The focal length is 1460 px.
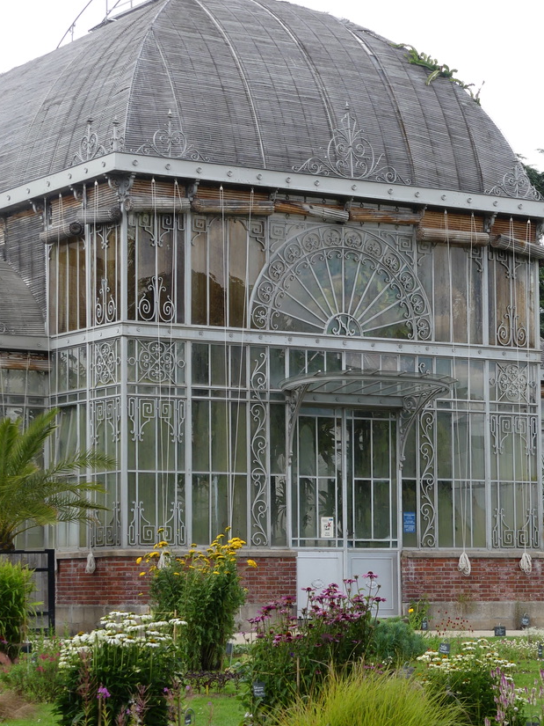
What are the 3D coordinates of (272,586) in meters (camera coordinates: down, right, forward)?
(4.15, 0.00, 27.10)

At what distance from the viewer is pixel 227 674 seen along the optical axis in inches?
692

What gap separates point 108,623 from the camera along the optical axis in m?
13.4

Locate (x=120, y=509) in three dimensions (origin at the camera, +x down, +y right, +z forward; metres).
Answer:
(2.63, -2.71, 26.19)

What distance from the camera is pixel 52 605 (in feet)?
82.8

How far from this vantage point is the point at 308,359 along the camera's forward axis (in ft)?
93.4

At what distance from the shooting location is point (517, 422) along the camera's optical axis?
30.5 meters

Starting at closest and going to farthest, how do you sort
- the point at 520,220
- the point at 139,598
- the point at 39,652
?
the point at 39,652 → the point at 139,598 → the point at 520,220

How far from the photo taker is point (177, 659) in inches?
529

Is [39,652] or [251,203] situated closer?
[39,652]

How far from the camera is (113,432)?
87.5 feet

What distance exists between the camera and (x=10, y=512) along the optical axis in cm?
2525

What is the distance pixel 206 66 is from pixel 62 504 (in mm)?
9328

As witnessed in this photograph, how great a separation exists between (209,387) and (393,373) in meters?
3.45

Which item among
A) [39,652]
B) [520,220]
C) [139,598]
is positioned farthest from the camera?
[520,220]

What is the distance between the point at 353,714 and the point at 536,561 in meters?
19.5

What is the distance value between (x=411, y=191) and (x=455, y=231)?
1340 mm

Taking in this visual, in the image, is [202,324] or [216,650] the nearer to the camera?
[216,650]

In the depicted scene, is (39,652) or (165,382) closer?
(39,652)

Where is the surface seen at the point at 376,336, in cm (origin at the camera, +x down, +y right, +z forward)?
(-53, 210, 2925)

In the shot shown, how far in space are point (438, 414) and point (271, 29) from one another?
29.5 feet

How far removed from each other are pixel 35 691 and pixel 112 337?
11290mm

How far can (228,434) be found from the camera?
27344 millimetres
